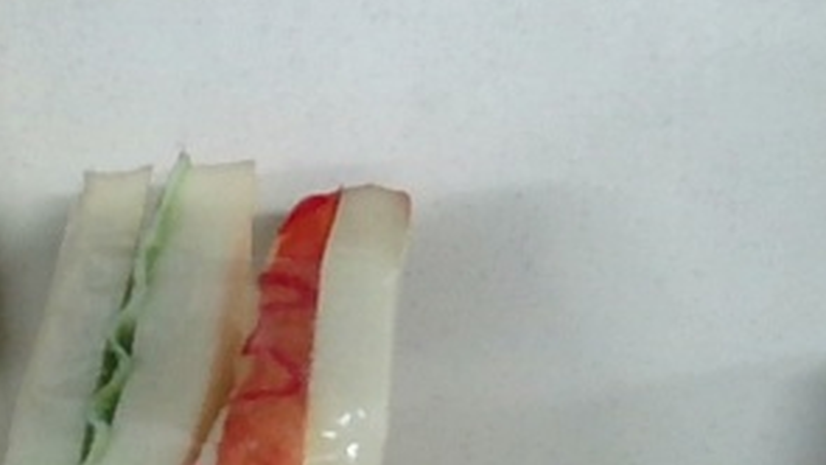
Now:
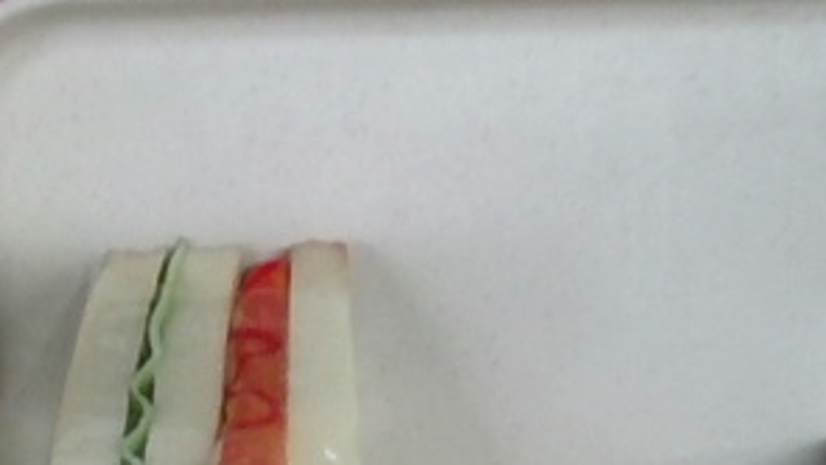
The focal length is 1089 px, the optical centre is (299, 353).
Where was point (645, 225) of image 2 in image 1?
[689, 114]
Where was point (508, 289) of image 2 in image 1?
[541, 186]
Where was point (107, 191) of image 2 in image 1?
[113, 84]
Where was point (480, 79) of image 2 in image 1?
out of view
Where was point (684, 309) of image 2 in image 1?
[730, 206]
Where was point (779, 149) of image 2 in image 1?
out of view
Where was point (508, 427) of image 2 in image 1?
[540, 333]
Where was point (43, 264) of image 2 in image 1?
[46, 163]
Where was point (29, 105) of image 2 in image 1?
out of view
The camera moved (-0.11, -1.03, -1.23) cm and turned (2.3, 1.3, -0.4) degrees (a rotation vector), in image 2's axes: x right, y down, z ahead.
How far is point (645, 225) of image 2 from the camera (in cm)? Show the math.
Match in image 1: (689, 114)
Lens distortion: small
Without the rotation = (689, 114) rotated by (-2.3, -1.3, 0.4) degrees = (660, 164)
Parallax in y = 164 - 225 = -61 px
Pixels from centre = 164 - 353 = -189 px
Depth = (focal length × move down - pixels from centre × move ahead) / parallax = (1089 × (-1.03) - (-189) × (-1.23)) / (-61) = (-1121.67 - 232.47) / (-61) = -1354.14 / (-61) = 22.2 cm
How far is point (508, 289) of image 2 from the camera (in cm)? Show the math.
Match in image 1: (541, 186)
Lens distortion: small
Without the rotation = (541, 186) rotated by (-2.3, -1.3, 0.4) degrees = (515, 233)
Parallax in y = 233 - 289 = -56 px
Pixels from centre = 233 - 353 = -120 px
Depth = (focal length × move down - pixels from centre × move ahead) / parallax = (1089 × (-1.03) - (-120) × (-1.23)) / (-56) = (-1121.67 - 147.6) / (-56) = -1269.27 / (-56) = 22.7 cm
